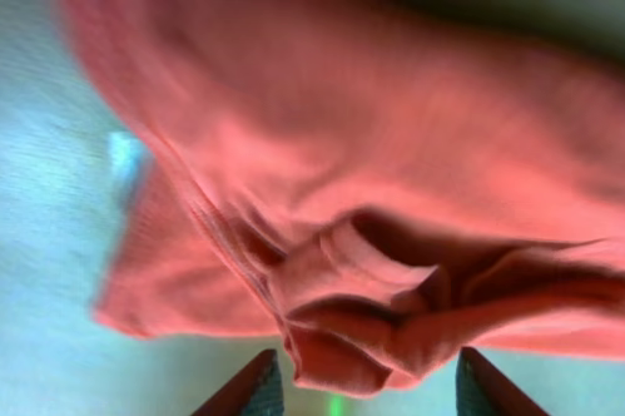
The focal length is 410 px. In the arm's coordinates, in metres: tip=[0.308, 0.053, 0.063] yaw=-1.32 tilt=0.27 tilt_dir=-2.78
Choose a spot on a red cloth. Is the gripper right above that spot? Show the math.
Red cloth: at (433, 189)
Where the gripper would land: (365, 219)
Offset right in the image ≈ 0.021 m
Offset up in the image ≈ 0.011 m
Image right, in the arm's axes = (cos(yaw), sin(yaw)) = (cos(-1.32), sin(-1.32)) = (0.248, -0.969)
Image up, in the arm's axes = (-sin(yaw), cos(yaw)) = (0.969, 0.248)
Move = offset right × image right + offset up × image up = 0.021 × (0.248, -0.969) + 0.011 × (0.969, 0.248) = (0.016, -0.018) m
New position = tip + move = (0.308, 0.053) + (0.016, -0.018) = (0.324, 0.035) m
Distance to move = √(0.016² + (-0.018)²) = 0.024 m
Lined up (within 0.02 m)? 0.024 ≥ 0.02, so no
